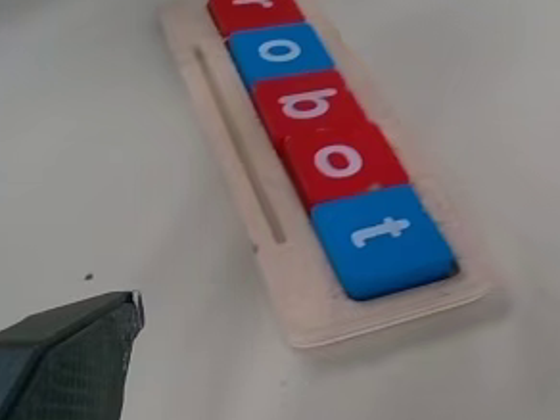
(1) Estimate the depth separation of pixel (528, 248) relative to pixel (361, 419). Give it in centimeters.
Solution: 3
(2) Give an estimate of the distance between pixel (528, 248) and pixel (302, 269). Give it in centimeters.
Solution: 6
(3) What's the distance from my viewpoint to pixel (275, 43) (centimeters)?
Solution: 27
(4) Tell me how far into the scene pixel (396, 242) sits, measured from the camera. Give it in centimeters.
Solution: 20
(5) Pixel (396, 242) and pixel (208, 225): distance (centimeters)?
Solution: 6
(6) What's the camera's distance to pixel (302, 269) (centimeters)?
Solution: 20
